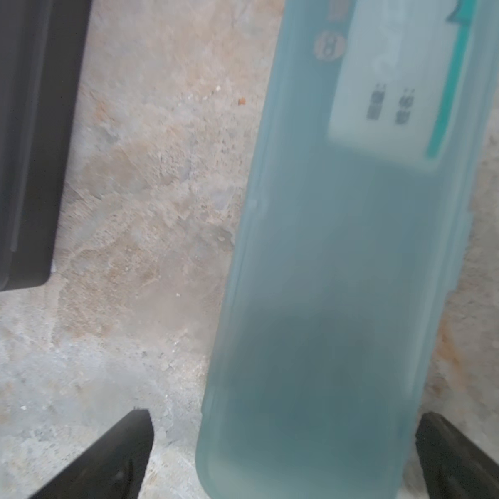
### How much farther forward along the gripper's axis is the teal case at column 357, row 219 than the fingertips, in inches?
1.8 inches

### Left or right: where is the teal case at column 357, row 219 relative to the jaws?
right

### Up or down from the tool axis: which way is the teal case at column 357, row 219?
up

